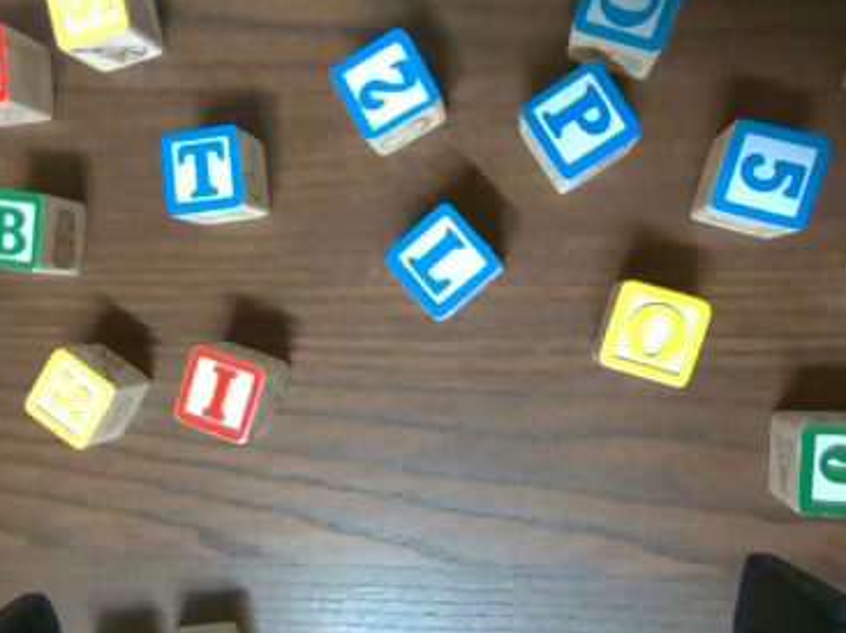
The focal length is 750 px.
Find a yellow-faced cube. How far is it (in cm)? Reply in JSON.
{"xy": [652, 331], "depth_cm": 24.9}
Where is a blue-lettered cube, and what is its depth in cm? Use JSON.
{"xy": [380, 79], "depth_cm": 26.0}
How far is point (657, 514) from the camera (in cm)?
28.2
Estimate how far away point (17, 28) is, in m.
0.316
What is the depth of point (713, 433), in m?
0.276
